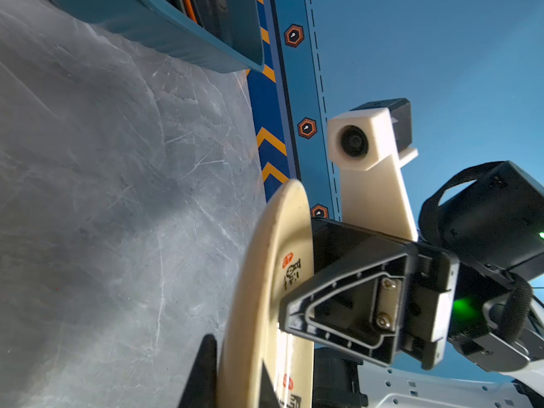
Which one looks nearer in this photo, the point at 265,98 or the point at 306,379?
the point at 306,379

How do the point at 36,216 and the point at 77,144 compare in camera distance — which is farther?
the point at 77,144

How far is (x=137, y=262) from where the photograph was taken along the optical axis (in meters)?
0.212

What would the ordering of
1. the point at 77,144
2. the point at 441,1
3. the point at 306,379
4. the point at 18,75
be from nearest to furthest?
the point at 18,75
the point at 77,144
the point at 306,379
the point at 441,1

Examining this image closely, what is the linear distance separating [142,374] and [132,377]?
0.036 ft

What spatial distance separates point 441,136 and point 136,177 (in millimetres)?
640

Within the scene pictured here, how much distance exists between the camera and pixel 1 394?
0.115 m

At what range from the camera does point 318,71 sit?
0.647 m

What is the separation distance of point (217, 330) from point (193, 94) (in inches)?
10.88

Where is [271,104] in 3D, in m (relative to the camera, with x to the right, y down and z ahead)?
(-0.008, -0.227, 0.677)

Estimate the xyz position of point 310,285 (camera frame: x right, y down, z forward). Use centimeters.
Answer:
(1.7, 3.8, 14.5)

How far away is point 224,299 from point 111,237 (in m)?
0.211

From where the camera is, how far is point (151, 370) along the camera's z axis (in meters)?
0.219

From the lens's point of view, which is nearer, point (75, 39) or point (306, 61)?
point (75, 39)

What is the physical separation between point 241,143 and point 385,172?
355 mm

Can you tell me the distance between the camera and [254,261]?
3.49 inches

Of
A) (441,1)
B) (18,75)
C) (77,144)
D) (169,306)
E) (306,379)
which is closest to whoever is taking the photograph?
(18,75)

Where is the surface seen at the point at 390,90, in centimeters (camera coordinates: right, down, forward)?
(24.6, -23.0, 63.7)

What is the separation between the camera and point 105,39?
197 millimetres

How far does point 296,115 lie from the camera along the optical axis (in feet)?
2.211

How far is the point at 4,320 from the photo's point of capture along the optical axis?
118 millimetres

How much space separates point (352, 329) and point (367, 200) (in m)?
0.077

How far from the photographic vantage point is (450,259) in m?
0.173
